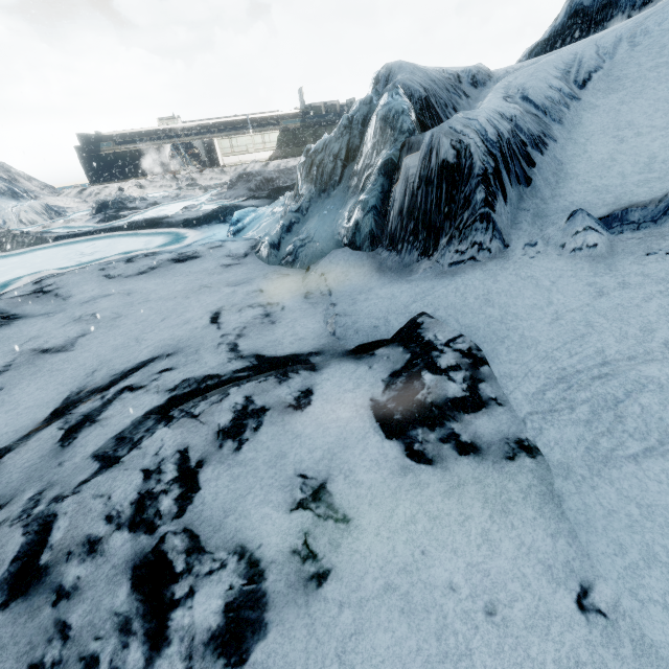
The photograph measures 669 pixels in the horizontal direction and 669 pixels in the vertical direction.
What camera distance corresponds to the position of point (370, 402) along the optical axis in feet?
14.7

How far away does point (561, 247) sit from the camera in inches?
220

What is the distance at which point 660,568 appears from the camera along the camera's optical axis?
2602 millimetres

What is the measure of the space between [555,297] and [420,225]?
3260 mm

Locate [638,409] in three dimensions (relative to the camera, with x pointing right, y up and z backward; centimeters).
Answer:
(315, -78, -347)

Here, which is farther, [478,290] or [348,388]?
[478,290]

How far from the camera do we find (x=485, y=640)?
250cm

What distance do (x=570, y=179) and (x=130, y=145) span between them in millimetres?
42937

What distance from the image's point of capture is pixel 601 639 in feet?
7.91

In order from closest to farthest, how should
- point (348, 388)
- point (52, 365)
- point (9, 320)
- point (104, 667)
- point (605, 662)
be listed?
point (605, 662)
point (104, 667)
point (348, 388)
point (52, 365)
point (9, 320)

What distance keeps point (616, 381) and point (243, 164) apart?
40105 mm

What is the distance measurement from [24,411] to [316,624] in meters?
6.16

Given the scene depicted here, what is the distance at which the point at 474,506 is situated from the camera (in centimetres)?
328

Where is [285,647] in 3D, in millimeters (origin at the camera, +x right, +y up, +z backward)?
(-371, -2387, -2551)

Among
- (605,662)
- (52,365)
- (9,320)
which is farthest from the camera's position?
(9,320)

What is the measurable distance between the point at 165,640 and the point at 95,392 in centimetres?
440

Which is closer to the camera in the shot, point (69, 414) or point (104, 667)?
point (104, 667)

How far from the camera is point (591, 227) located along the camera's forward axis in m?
5.36

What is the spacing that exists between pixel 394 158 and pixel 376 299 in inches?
154

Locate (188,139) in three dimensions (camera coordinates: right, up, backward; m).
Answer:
(-15.91, 21.27, -36.50)

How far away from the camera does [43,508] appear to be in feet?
12.1

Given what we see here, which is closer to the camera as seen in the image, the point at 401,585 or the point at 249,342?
the point at 401,585

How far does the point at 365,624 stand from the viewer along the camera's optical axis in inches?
104
